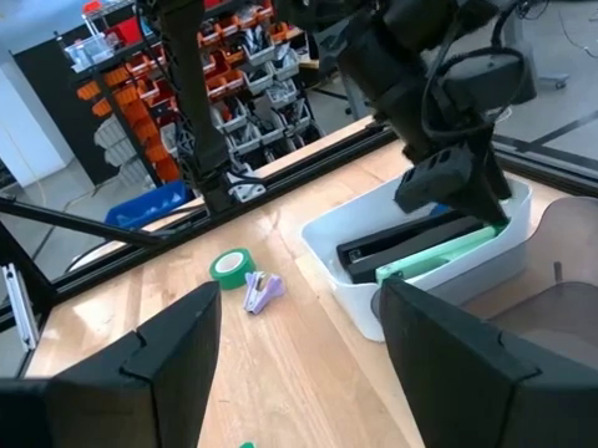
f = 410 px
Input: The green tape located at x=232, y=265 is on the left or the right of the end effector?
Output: left
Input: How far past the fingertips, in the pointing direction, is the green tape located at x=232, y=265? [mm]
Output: around 400 millimetres
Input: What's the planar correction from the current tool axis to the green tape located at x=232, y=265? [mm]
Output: left 50 millimetres / down 188 millimetres
